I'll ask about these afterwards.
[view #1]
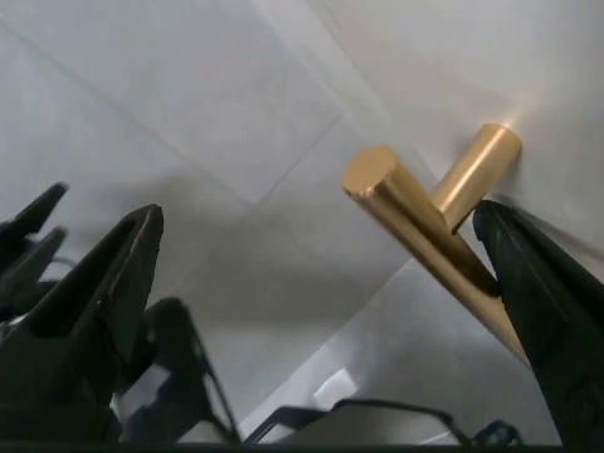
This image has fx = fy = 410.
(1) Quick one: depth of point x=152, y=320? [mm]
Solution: It's 514 mm away.
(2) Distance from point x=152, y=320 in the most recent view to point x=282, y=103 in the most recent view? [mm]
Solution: My estimate is 339 mm.
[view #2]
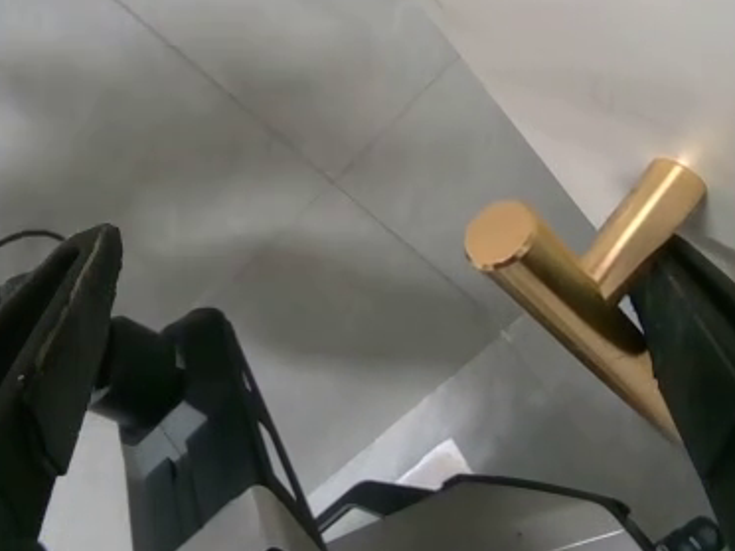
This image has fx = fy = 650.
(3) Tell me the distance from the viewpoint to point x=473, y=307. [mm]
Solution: About 854 mm.
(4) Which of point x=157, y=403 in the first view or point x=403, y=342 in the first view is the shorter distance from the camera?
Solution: Point x=157, y=403 in the first view is closer to the camera.
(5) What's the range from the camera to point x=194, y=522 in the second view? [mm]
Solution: Its depth is about 453 mm.
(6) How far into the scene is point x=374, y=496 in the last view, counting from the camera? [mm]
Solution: It's about 677 mm away.
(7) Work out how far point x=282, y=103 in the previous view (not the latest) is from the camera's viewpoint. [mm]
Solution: It's about 573 mm away.
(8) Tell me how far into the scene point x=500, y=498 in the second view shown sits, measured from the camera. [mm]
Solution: 573 mm.
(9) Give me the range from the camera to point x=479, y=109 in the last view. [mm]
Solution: Looks like 668 mm.
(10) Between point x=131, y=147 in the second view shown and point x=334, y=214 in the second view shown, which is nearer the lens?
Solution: That would be point x=131, y=147 in the second view shown.
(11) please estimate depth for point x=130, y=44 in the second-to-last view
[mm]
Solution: It's roughly 467 mm from the lens.
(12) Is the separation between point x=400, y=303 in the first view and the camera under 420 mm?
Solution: No.
